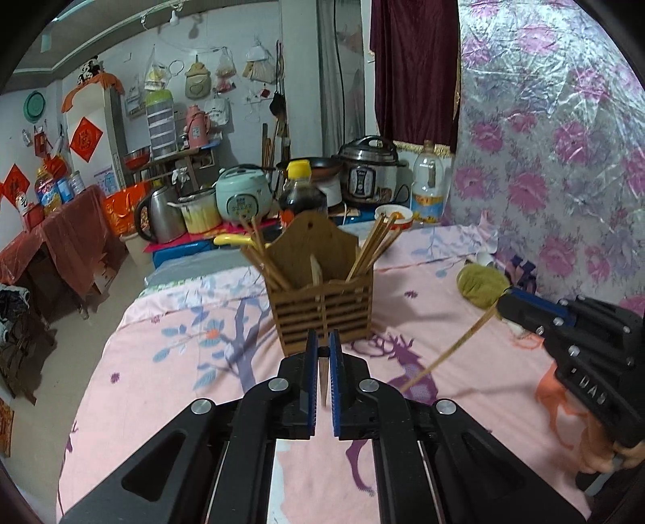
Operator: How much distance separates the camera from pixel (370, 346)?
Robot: roughly 37.3 centimetres
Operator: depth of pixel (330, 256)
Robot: roughly 37.2 centimetres
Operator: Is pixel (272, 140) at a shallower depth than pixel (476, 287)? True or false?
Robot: false
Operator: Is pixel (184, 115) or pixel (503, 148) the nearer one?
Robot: pixel (503, 148)
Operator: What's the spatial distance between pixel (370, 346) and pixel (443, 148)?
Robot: roughly 63.0 centimetres
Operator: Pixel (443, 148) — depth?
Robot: roughly 62.6 centimetres
